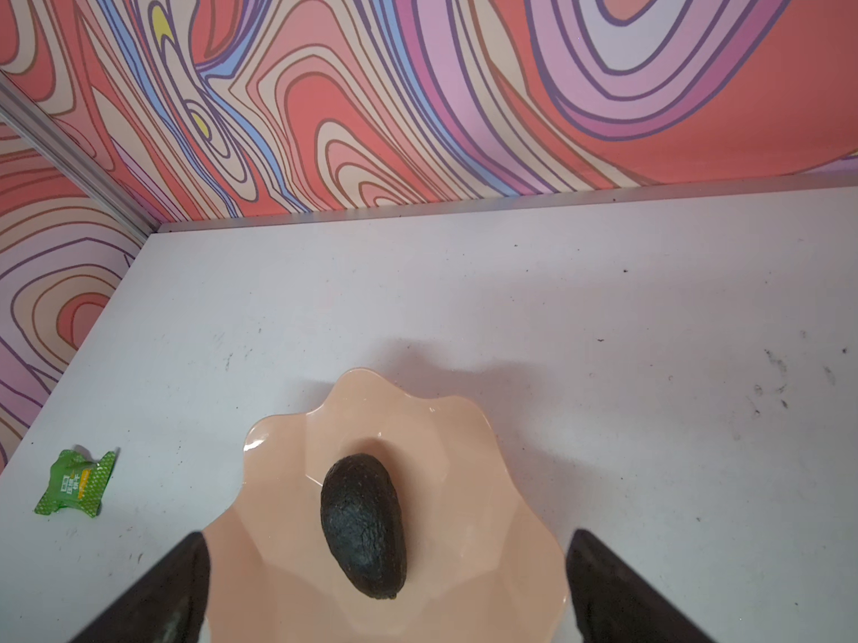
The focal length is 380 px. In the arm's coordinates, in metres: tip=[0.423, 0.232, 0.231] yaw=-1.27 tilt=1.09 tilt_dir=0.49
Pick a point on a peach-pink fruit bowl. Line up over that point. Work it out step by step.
Peach-pink fruit bowl: pixel (447, 589)
Spot straight below the gripper: (484, 583)
Error right in the image ≈ -0.028 m
Error up in the image ≈ -0.003 m
Image right, in the arm's axes = (cos(yaw), sin(yaw)) = (cos(-1.27), sin(-1.27)) = (0.296, -0.955)
Image up, in the arm's axes = (-sin(yaw), cos(yaw)) = (0.955, 0.296)
Move = error right × image right + error up × image up = -0.028 × (0.296, -0.955) + (-0.003) × (0.955, 0.296) = (-0.011, 0.026) m
Target = tip + move = (0.423, 0.232) + (-0.011, 0.026) = (0.412, 0.258) m
Distance to move = √((-0.011)² + 0.026²) = 0.028 m
Lined up already (within 0.02 m)? 0.028 ≥ 0.02, so no
